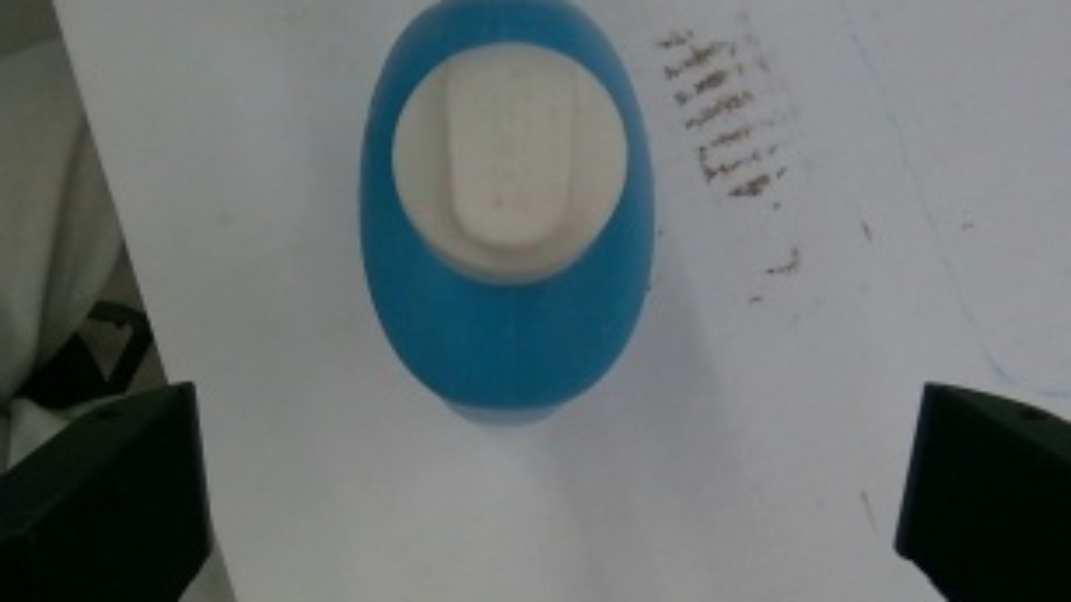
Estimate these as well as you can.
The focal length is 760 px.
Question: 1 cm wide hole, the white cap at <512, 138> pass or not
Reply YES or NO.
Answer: NO

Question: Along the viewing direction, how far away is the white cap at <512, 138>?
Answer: 9.8 cm

